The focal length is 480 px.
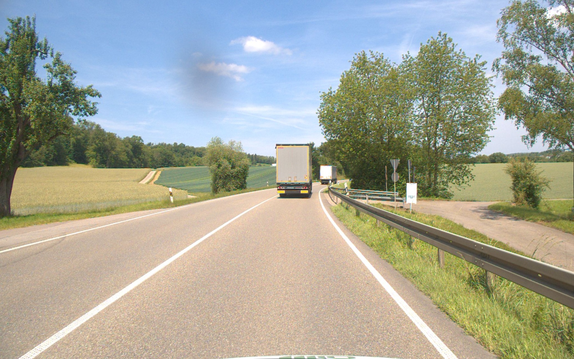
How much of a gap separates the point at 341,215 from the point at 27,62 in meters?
20.0

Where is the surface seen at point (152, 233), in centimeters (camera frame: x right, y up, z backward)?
(-391, -152, -1352)

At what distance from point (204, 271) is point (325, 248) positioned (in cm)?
343

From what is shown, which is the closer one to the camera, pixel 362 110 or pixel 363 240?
pixel 363 240

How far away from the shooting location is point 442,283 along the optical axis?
6.66m

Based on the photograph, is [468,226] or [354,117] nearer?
[468,226]

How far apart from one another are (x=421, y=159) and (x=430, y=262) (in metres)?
41.5

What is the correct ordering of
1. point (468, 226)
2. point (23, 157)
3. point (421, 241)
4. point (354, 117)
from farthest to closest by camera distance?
point (354, 117)
point (23, 157)
point (468, 226)
point (421, 241)

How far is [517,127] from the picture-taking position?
28445 millimetres

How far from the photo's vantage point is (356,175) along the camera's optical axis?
5002cm

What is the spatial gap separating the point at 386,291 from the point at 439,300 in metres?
0.80

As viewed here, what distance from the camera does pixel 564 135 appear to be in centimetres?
2646

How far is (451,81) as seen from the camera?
149 ft

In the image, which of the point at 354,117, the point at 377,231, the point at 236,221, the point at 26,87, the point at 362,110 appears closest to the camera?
the point at 377,231

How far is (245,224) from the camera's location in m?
16.1

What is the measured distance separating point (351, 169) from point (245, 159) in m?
28.4

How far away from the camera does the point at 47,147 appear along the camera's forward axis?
3011cm

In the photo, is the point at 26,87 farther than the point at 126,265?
Yes

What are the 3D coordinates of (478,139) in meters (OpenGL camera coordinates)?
(17.44, 3.31, -45.09)

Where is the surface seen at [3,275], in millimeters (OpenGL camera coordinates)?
(-4602, -1504, -7697)

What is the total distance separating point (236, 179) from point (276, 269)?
68.5m

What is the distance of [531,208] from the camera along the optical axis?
3361 cm

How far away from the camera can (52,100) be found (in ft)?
82.5
